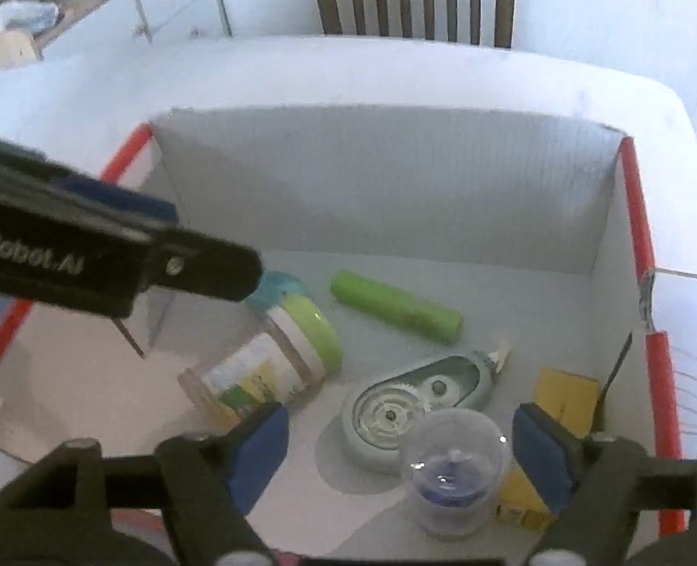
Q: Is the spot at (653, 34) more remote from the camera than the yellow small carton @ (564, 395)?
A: yes
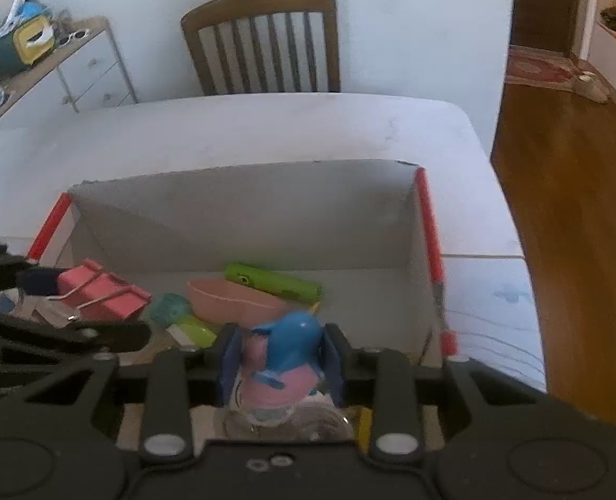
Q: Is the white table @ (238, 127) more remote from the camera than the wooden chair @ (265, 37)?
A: no
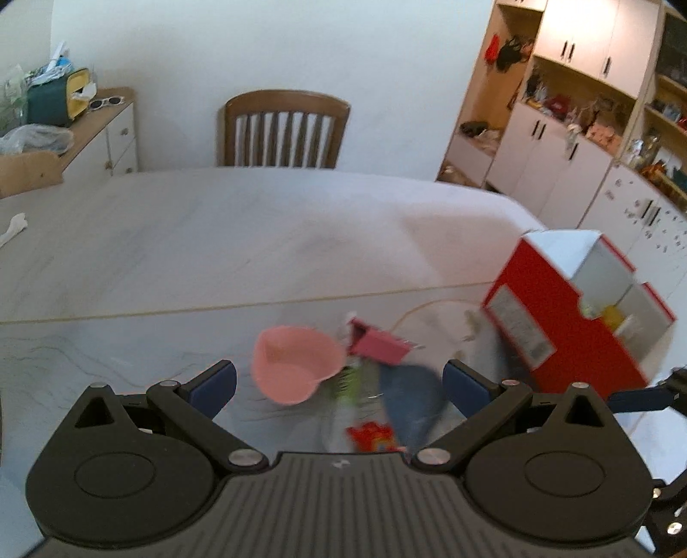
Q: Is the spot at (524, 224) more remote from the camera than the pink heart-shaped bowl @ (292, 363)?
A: yes
